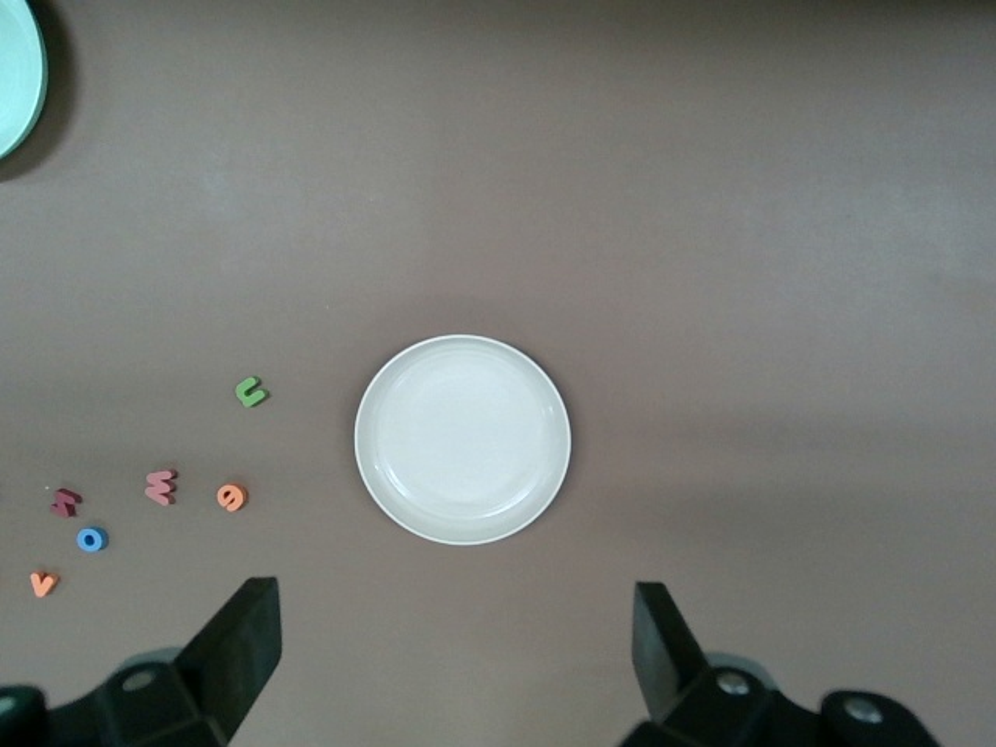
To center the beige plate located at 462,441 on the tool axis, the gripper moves 0.9in left and 1.9in down.
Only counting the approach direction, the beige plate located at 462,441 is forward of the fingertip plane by 15.9in.
